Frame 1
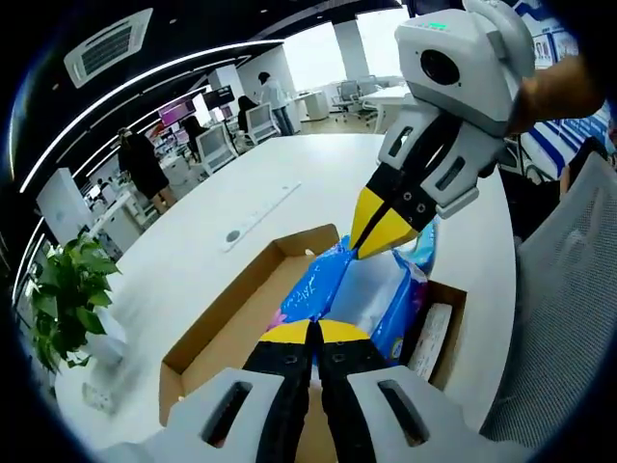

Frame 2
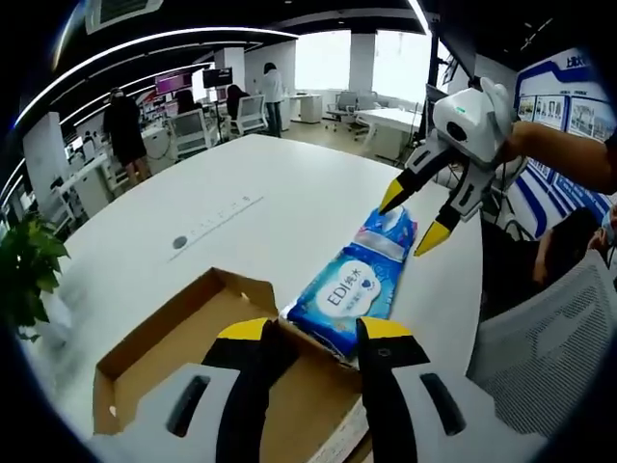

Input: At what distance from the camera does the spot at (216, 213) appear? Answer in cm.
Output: Roughly 47.1cm from the viewpoint.
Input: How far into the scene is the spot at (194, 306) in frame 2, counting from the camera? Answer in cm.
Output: The camera is 25.7cm from the spot at (194, 306) in frame 2.
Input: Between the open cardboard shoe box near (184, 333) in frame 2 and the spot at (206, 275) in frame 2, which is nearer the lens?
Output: Pretty sure it's the open cardboard shoe box near (184, 333) in frame 2.
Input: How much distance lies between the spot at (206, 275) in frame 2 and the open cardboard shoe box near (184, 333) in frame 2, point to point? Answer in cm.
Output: Straight line: 9.9cm.
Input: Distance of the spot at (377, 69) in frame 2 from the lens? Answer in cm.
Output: 352.7cm or so.
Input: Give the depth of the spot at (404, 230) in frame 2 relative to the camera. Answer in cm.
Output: It's about 35.4cm away.
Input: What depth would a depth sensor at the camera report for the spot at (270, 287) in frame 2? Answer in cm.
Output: It's roughly 19.3cm from the lens.
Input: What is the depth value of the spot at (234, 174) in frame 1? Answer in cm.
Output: 82.7cm from the camera.
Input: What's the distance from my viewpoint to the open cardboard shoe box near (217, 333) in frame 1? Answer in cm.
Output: I'd say 26.8cm.
